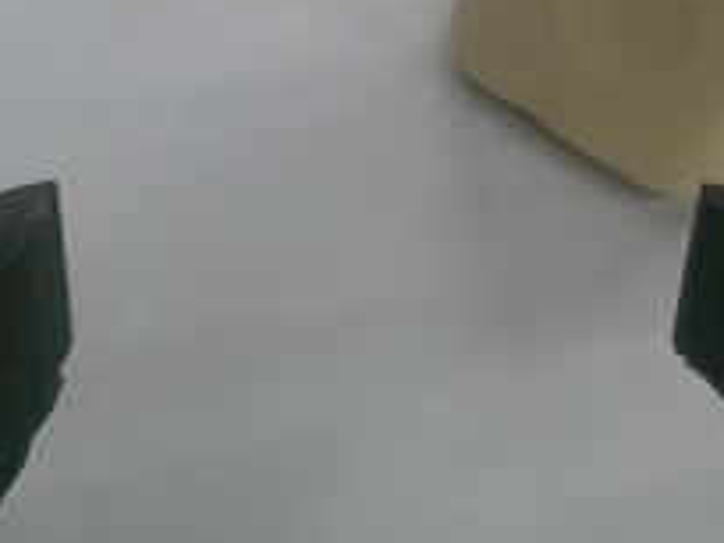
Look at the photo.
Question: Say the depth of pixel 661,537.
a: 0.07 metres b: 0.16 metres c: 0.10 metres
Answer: b: 0.16 metres

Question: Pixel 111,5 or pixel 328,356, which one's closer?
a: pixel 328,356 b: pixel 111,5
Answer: a: pixel 328,356

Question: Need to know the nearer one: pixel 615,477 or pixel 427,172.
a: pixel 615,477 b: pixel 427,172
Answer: a: pixel 615,477

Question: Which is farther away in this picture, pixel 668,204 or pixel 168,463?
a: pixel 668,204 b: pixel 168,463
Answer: a: pixel 668,204

